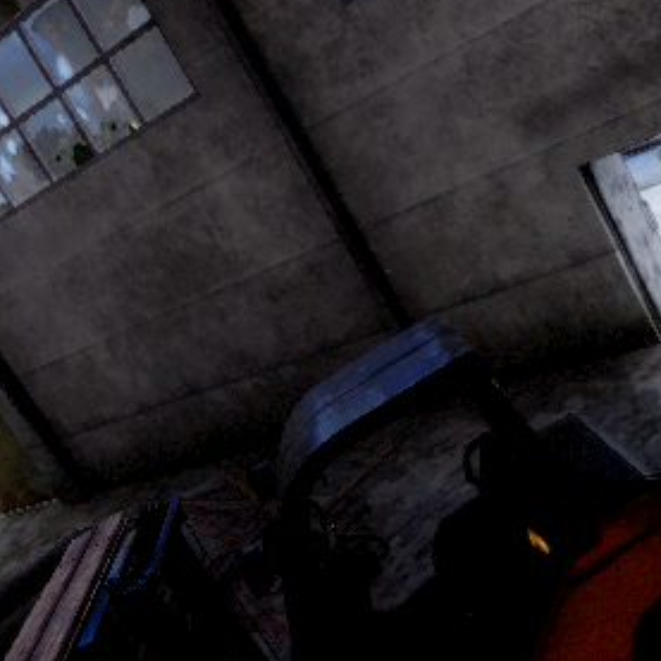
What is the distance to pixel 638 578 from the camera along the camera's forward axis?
13.3ft

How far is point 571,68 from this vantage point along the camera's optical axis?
276 inches

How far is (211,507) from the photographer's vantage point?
11144 millimetres

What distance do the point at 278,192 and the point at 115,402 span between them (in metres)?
5.55

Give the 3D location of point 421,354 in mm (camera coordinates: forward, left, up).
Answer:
(4278, -518, -120)

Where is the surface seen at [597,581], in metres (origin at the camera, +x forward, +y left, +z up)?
(4.05, -1.43, -1.32)

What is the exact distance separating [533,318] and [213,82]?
480 cm

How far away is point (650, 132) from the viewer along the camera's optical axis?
22.7ft

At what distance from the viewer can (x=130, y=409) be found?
44.6 feet

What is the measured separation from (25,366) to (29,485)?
11.1 ft

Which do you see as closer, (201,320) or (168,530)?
(168,530)

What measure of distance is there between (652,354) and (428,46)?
4.11 m

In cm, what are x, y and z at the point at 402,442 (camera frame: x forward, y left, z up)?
(954, -92, -132)

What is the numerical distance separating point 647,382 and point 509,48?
3.69 metres

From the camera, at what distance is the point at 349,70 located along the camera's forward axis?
837 centimetres

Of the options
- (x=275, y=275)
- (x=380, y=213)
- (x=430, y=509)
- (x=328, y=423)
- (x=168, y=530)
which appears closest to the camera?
(x=328, y=423)

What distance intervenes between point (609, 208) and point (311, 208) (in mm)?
3715

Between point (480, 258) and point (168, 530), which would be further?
point (480, 258)

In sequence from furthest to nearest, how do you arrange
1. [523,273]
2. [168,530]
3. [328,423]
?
1. [523,273]
2. [168,530]
3. [328,423]

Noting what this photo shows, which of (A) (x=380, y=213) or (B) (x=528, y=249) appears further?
(A) (x=380, y=213)

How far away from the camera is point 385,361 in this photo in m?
4.53

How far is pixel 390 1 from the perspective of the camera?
303 inches

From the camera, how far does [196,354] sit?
12.1 m
